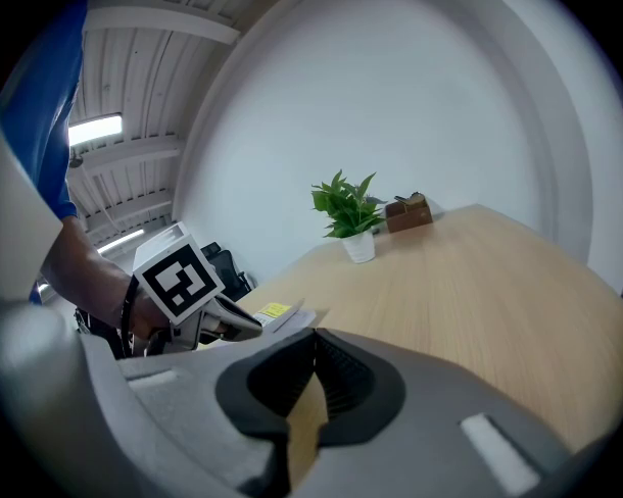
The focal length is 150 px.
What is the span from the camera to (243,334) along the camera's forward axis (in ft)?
0.61

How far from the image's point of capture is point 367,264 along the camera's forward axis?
44.9 cm

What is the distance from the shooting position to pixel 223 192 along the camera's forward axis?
1564 mm

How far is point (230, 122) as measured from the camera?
1.13 metres

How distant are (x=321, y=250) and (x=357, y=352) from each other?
841mm

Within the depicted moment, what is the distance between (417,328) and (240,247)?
6.190 ft

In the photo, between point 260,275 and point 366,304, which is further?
point 260,275

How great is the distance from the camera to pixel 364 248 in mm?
456

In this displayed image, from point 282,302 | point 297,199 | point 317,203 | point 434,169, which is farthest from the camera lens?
point 297,199

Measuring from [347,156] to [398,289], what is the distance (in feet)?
2.52

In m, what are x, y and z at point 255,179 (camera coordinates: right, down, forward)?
(-0.475, -0.597, 1.215)

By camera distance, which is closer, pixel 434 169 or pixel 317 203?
pixel 317 203

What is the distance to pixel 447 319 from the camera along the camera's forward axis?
153mm

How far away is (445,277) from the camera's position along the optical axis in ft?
0.75

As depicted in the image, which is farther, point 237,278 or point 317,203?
point 237,278

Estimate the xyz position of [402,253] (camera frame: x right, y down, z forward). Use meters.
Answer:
(0.265, 0.013, 0.407)

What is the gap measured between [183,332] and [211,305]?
43 millimetres

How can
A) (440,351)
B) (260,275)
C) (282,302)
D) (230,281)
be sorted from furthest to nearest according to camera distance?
(230,281)
(260,275)
(282,302)
(440,351)

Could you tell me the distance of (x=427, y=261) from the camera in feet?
1.01

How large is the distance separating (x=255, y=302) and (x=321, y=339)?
0.49 metres

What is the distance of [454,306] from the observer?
0.16m

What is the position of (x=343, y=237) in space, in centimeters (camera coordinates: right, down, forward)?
(10.1, -3.7, 47.5)

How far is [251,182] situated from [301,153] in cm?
58.1
